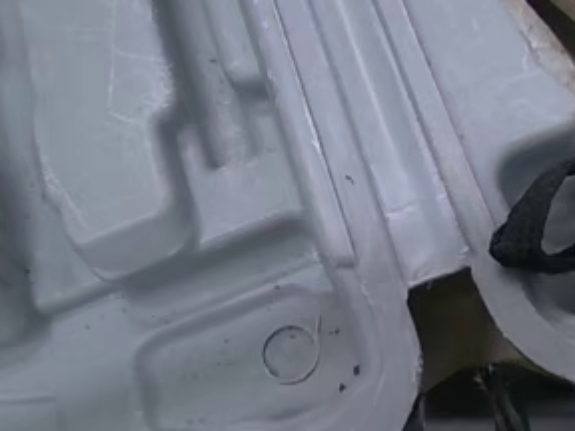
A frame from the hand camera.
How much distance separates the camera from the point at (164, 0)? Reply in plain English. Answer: It's 12.4 centimetres away.
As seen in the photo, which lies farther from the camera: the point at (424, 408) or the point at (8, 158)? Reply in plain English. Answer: It would be the point at (8, 158).
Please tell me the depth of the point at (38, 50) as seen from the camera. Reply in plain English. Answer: That's 12.1 centimetres.
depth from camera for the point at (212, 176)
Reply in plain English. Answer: It's roughly 11.0 centimetres from the lens.
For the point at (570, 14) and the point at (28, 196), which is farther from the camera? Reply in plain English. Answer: The point at (28, 196) is deeper.
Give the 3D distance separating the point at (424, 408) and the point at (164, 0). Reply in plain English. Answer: Roughly 7.5 centimetres in a straight line.
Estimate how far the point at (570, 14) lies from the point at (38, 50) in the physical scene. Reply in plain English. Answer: About 7.4 centimetres.
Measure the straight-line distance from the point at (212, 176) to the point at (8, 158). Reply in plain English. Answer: I get 3.7 centimetres.
